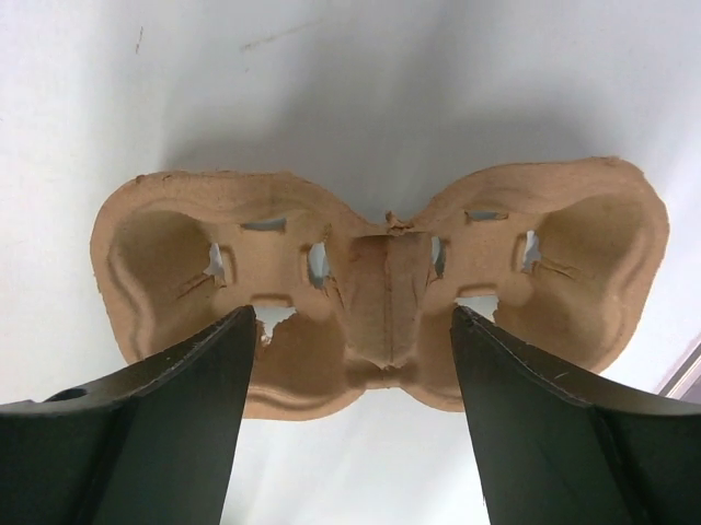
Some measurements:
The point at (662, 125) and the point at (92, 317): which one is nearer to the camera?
The point at (662, 125)
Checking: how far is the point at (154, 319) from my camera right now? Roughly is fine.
Approx. 17cm
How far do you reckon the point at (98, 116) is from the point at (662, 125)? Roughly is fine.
Approx. 23cm
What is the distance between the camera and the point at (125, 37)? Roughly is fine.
Approx. 16cm
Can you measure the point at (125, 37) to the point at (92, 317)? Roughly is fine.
Approx. 13cm
